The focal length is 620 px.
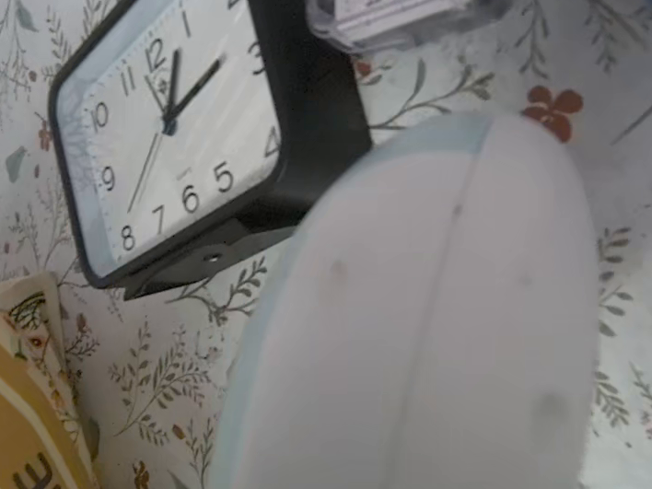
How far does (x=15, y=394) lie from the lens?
1.085 feet

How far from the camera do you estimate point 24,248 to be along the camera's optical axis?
0.422 m

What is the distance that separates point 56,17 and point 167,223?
0.184m

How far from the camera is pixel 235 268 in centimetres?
28.4

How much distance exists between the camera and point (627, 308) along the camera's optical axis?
173 mm

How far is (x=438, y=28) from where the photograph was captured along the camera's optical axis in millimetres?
194

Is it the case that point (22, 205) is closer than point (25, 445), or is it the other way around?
point (25, 445)

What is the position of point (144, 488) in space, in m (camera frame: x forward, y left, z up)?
(0.341, 0.102, -0.129)

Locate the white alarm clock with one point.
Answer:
(401, 436)

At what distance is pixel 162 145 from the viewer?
0.264m

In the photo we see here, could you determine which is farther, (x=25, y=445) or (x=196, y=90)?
(x=25, y=445)

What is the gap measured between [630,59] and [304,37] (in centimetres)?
10.4

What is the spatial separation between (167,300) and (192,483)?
0.289 ft

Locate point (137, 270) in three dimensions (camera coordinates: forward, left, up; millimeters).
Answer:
(262, 79, -11)

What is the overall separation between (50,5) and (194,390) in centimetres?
23.4

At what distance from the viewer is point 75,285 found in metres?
0.379

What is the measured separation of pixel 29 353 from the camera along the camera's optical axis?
0.359 m

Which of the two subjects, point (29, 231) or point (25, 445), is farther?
point (29, 231)
